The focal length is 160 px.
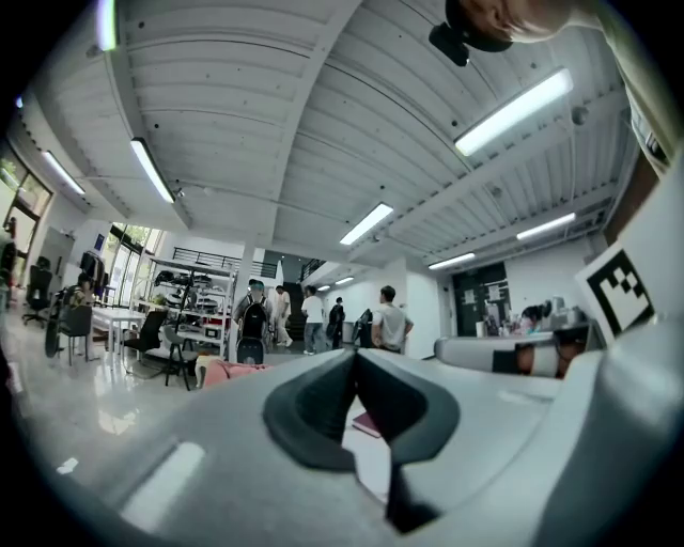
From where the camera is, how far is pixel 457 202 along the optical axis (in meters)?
2.053

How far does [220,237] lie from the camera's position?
9.152ft

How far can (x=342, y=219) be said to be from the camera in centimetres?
271.1

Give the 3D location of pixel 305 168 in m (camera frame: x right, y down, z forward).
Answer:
(-0.507, -1.220, 1.689)

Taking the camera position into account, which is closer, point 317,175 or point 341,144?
point 341,144

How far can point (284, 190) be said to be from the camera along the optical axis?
2037mm

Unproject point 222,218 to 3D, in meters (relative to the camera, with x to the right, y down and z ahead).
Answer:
(-2.375, -1.001, 2.536)

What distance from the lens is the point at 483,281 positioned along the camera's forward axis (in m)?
4.025

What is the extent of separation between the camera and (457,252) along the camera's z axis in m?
3.335

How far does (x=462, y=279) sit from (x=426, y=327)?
220.7 centimetres

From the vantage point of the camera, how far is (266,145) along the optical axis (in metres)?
1.345

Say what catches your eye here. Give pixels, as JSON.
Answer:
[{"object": "book", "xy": [368, 424]}]

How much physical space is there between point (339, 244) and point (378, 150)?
7.758ft

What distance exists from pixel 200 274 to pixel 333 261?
2.875 metres

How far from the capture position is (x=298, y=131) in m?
1.242

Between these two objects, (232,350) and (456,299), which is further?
(456,299)

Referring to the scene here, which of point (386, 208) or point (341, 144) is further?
point (386, 208)

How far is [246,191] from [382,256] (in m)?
3.355
